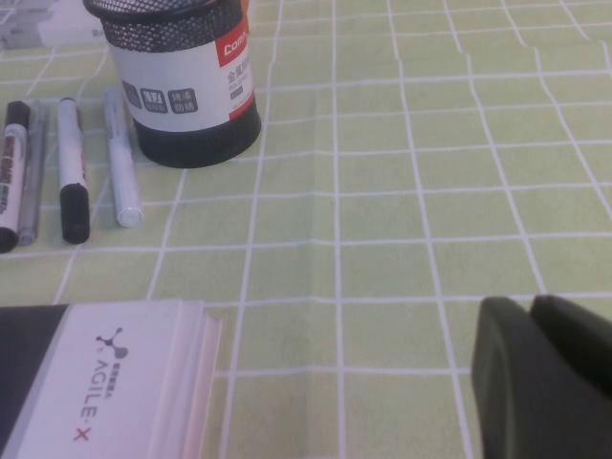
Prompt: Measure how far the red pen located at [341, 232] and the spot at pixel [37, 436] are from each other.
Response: I can't find the red pen in this picture.

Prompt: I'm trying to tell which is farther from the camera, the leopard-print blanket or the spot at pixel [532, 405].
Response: I don't see any leopard-print blanket in this image.

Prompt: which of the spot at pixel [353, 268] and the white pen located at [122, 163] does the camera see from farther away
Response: the white pen located at [122, 163]

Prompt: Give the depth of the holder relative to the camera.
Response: 32.6 cm

